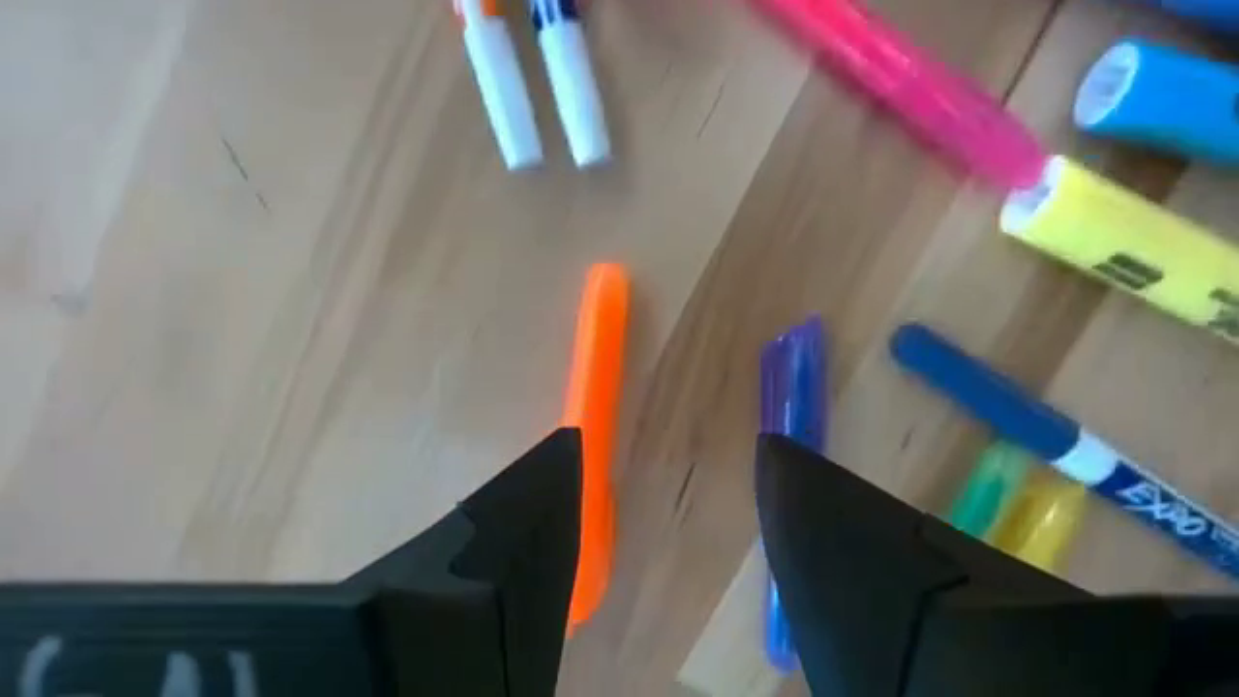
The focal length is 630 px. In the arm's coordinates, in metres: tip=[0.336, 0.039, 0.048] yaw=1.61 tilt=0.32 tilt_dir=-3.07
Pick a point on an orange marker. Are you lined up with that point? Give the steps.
Orange marker: pixel (595, 419)
Spot straight below the gripper: (668, 427)
Gap right in the picture ≈ -0.017 m
Gap up in the picture ≈ 0.003 m
Picture right, in the arm's axes = (cos(yaw), sin(yaw)) = (cos(1.61), sin(1.61)) = (-0.039, 0.999)
Picture up, in the arm's axes = (-sin(yaw), cos(yaw)) = (-0.999, -0.039)
Move = gap right · picture right + gap up · picture up = -0.017 · (-0.039, 0.999) + 0.003 · (-0.999, -0.039) = (-0.002, -0.017) m
Target = tip + move = (0.336, 0.039) + (-0.002, -0.017) = (0.334, 0.022) m
Length of the move = √((-0.002)² + (-0.017)²) = 0.017 m
Lined up (within 0.02 m)? 0.017 < 0.02, so yes
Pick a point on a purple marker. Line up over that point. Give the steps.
Purple marker: pixel (792, 419)
Spot straight below the gripper: (668, 427)
Gap right in the picture ≈ 0.029 m
Gap up in the picture ≈ 0.003 m
Picture right, in the arm's axes = (cos(yaw), sin(yaw)) = (cos(1.61), sin(1.61)) = (-0.039, 0.999)
Picture up, in the arm's axes = (-sin(yaw), cos(yaw)) = (-0.999, -0.039)
Move = gap right · picture right + gap up · picture up = 0.029 · (-0.039, 0.999) + 0.003 · (-0.999, -0.039) = (-0.004, 0.029) m
Target = tip + move = (0.336, 0.039) + (-0.004, 0.029) = (0.332, 0.068) m
Length of the move = √((-0.004)² + 0.029²) = 0.029 m
Lined up to begin with (within 0.02 m)? 0.029 ≥ 0.02, so no
